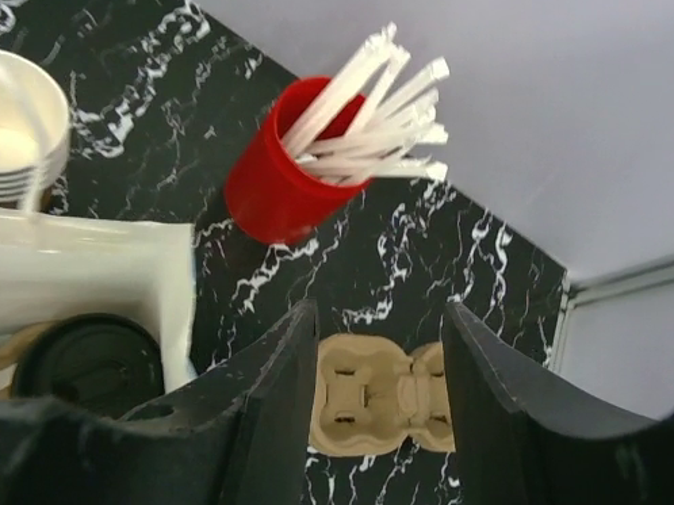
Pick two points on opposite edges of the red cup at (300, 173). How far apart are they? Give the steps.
Actual size ≈ 9.5 cm
Edges: (261, 125), (332, 211)
Size in pixels = √((332 - 261)² + (211 - 125)²) = 112 px
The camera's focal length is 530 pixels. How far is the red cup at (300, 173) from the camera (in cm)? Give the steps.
Depth = focal length · actual size / size in pixels = 530 · 9.5 / 112 = 45.0 cm
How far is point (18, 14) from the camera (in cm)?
49.6
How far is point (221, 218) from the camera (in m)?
0.536
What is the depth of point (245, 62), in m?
0.605
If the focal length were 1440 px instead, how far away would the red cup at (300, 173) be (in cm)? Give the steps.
Depth = focal length · actual size / size in pixels = 1440 · 9.5 / 112 = 122.1 cm
